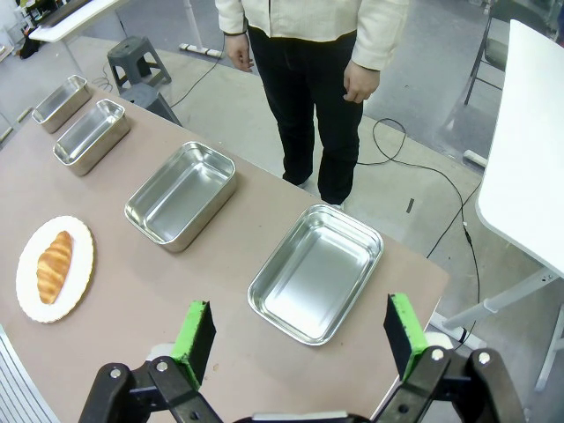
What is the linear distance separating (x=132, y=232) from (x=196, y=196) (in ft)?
0.450

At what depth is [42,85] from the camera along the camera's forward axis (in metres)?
2.465

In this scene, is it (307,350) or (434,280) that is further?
(434,280)

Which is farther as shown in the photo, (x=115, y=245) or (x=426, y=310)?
(x=115, y=245)

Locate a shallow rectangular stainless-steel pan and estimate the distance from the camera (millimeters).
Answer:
[317,270], 478 millimeters

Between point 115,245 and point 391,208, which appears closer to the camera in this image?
point 115,245

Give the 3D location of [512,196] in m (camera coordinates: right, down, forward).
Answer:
(0.456, -0.043, 0.515)

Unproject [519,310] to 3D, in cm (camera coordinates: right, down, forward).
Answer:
(113.1, 44.3, 117.4)

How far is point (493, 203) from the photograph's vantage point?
50.9 cm

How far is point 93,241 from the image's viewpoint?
21.04 inches

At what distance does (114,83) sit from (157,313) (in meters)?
2.567

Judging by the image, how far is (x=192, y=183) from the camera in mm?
575

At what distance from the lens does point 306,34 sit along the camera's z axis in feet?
2.200

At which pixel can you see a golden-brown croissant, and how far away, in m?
[55, 263], 0.475 m

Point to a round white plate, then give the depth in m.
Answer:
(77, 252), 0.516 m

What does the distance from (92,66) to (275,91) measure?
8.650 feet

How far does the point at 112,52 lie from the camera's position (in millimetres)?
1747

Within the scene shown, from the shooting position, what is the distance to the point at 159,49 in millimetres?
2460

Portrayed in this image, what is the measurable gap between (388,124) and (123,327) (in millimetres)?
1775

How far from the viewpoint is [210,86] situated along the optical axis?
2.131 m
